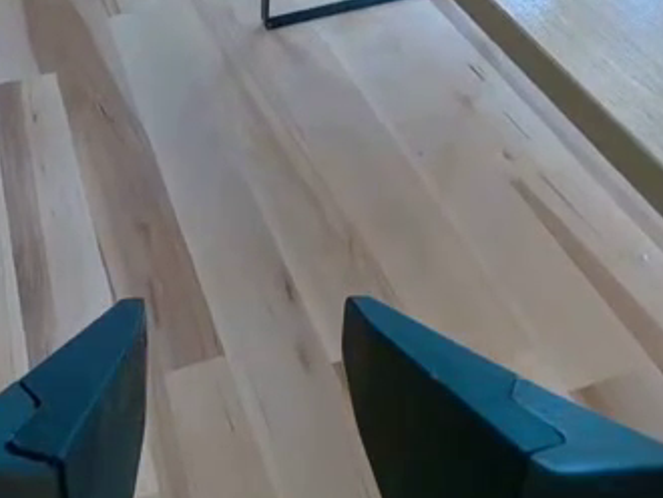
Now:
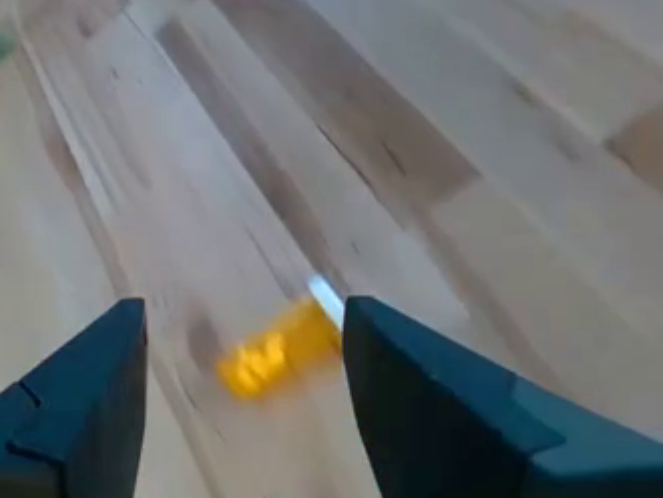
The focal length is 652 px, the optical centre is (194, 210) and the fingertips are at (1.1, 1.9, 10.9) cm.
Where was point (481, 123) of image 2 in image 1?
[243, 303]
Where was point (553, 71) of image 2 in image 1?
[320, 278]
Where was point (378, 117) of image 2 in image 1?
[156, 258]
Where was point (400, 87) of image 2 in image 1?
[188, 238]
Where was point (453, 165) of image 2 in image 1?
[202, 333]
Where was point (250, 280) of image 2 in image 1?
out of view
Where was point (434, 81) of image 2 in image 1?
[220, 245]
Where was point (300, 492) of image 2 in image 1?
out of view
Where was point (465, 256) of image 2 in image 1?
[178, 430]
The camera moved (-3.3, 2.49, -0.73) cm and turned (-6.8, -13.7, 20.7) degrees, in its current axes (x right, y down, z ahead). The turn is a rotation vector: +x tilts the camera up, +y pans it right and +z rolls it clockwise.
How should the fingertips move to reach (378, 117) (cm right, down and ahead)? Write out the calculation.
Same point in image 1: (156, 258)
Lens distortion: small
Without the rotation = (156, 258) rotated by (6.8, 13.7, -20.7) degrees = (316, 164)
Disparity in x = 316 - 378 = -62 px
Pixels from centre = 316 - 194 = 122 px
Depth = (focal length × move right - pixels from centre × move ahead) / disparity = (652 × (-3.3) - 122 × (-0.73)) / (-62) = (-2151.6 - (-89.06)) / (-62) = -2062.54 / (-62) = 33.3 cm
Right of the camera = (x - centre x) × depth / focal length = (378 - 194) × 33.3 / 652 = 9.4 cm
Down from the camera = (y - centre y) × depth / focal length = (117 - 210) × 33.3 / 652 = -4.7 cm
Offset = (right, down, depth) - fingertips = (9.4, -4.7, 33.3) - (1.1, 1.9, 10.9) = (8.3, -6.6, 22.4) cm
Between the fingers? no
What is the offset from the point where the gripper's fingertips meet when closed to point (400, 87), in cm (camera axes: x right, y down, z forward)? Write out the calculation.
Same point in image 1: (188, 238)
Lens distortion: small
Without the rotation = (188, 238) rotated by (6.8, 13.7, -20.7) degrees = (340, 133)
Disparity in x = 340 - 400 = -60 px
Pixels from centre = 340 - 194 = 146 px
Depth = (focal length × move right - pixels from centre × move ahead) / disparity = (652 × (-3.3) - 146 × (-0.73)) / (-60) = (-2151.6 - (-106.58)) / (-60) = -2045.02 / (-60) = 34.1 cm
Right of the camera = (x - centre x) × depth / focal length = (400 - 194) × 34.1 / 652 = 10.8 cm
Down from the camera = (y - centre y) × depth / focal length = (87 - 210) × 34.1 / 652 = -6.4 cm
Offset = (right, down, depth) - fingertips = (10.8, -6.4, 34.1) - (1.1, 1.9, 10.9) = (9.7, -8.3, 23.2) cm
Between the fingers? no
